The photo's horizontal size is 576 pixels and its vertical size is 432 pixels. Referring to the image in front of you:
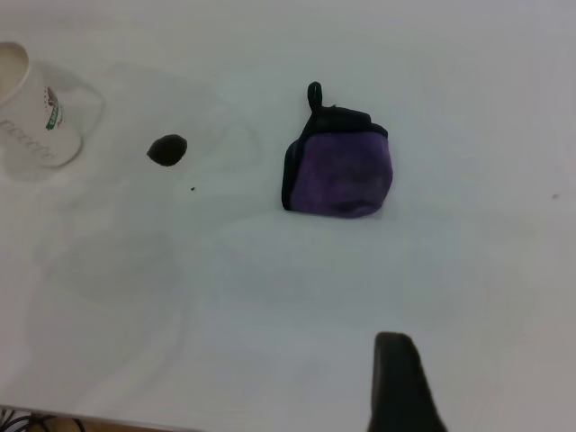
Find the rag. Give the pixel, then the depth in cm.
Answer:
(341, 170), 56.2 cm

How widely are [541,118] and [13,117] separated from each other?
0.547m

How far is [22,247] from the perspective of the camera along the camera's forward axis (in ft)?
1.869

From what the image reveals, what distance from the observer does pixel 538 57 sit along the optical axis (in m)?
0.641

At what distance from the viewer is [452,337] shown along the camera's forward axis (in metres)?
0.483

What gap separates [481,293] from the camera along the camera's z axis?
1.645 ft

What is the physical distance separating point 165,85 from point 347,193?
278mm

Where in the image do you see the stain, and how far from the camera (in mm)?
(168, 149), 619 mm

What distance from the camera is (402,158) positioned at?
1.918ft

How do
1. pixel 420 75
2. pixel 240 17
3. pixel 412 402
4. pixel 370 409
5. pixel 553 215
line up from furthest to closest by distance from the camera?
pixel 240 17 > pixel 420 75 > pixel 553 215 > pixel 370 409 > pixel 412 402

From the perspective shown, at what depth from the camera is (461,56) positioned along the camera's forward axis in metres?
0.652

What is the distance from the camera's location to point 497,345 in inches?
18.78

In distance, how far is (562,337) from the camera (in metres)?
0.476

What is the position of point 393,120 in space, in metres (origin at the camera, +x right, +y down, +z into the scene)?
(0.124, -0.112, 0.613)

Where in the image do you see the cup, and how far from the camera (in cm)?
(31,116), 55.9 cm

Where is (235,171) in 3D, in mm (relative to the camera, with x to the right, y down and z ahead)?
(-52, -54, 595)

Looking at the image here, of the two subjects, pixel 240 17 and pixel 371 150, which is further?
pixel 240 17

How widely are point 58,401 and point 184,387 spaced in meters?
0.111

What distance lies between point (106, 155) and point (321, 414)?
0.369 metres

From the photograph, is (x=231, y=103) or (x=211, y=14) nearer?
(x=231, y=103)
